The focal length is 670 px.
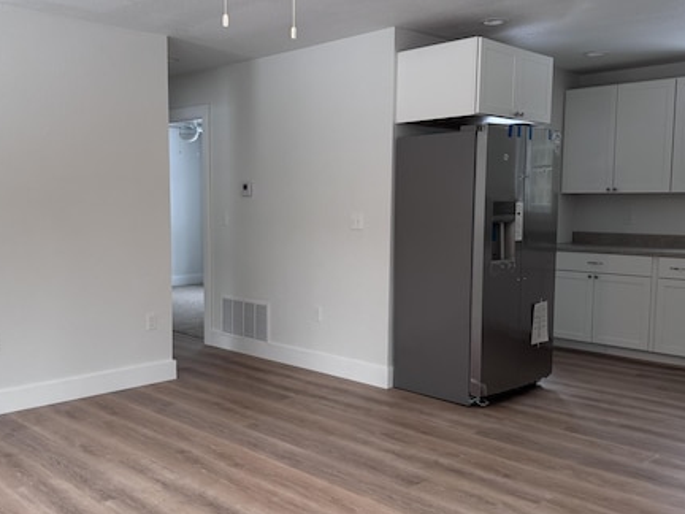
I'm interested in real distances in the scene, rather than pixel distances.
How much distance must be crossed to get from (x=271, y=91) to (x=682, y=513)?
13.0 feet

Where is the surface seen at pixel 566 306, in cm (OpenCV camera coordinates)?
(197, 44, 606)

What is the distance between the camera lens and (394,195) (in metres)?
4.62

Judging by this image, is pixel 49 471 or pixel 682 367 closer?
pixel 49 471

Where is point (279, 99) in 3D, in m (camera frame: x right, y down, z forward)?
(-0.50, -1.25, 5.30)

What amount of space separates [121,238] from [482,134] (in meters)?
2.46

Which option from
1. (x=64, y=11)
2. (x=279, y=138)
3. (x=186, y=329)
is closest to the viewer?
(x=64, y=11)

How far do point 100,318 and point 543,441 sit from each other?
286 centimetres

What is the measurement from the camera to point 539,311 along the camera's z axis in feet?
15.4

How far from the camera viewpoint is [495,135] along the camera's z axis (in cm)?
420

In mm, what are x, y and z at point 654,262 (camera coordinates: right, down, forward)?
(2488, 47, 5567)

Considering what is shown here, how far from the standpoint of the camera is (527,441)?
3.72 m

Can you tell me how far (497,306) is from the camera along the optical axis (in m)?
4.35

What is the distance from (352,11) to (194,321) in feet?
13.3

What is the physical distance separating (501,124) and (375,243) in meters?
1.18

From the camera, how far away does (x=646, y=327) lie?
18.5 feet

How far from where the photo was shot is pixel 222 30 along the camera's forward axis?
445cm

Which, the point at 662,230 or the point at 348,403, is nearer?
the point at 348,403

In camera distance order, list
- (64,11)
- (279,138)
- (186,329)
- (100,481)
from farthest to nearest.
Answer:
(186,329) → (279,138) → (64,11) → (100,481)

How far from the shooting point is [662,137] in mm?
5806

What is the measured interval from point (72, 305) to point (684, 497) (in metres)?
3.55

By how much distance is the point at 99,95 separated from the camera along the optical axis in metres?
4.30

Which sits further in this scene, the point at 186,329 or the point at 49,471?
the point at 186,329
